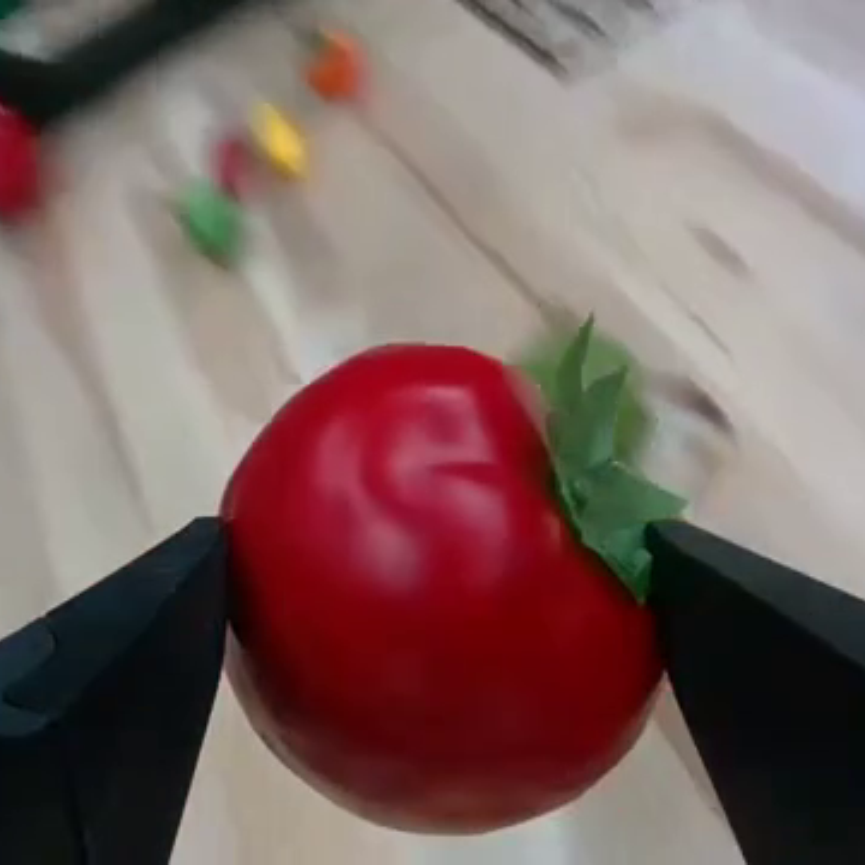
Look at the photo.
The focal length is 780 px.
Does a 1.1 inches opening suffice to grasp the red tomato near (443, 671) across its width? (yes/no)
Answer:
No.
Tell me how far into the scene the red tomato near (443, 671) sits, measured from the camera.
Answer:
About 8.9 centimeters.
